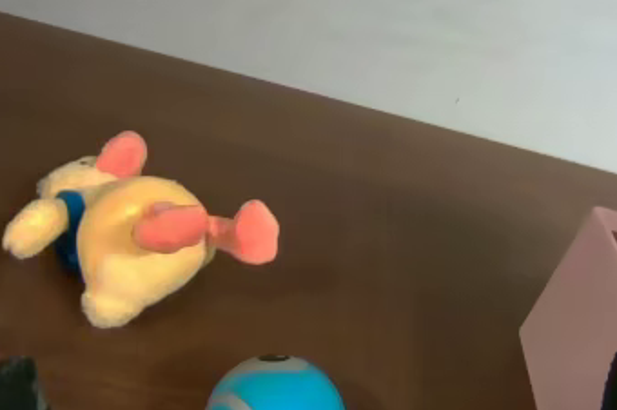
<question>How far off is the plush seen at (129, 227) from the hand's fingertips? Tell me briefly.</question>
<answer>Something like 205 mm.</answer>
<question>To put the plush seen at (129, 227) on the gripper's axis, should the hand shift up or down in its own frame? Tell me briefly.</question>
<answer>It's down.</answer>
